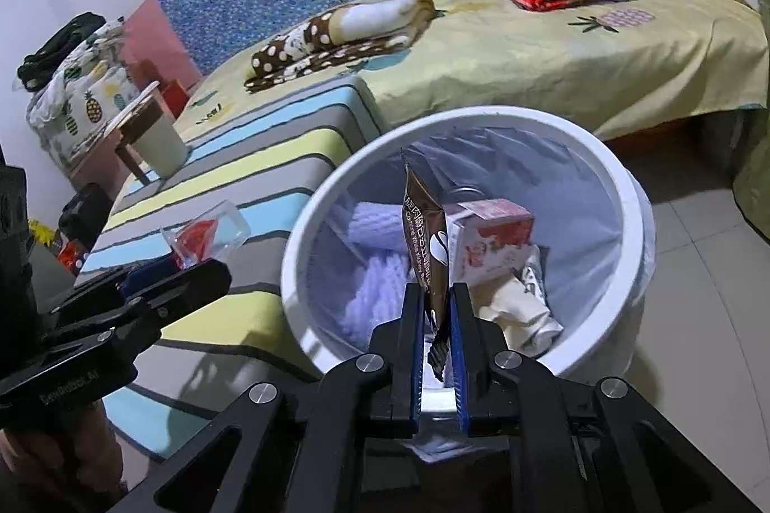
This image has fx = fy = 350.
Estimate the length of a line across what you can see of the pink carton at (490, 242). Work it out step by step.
Actual size ~ 5.8 cm
Edges: (488, 200), (493, 278)
Size in the image = sqrt((493 - 488)**2 + (278 - 200)**2) = 78 px
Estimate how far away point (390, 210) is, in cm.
27.8
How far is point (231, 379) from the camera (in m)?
0.185
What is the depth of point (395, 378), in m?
0.074
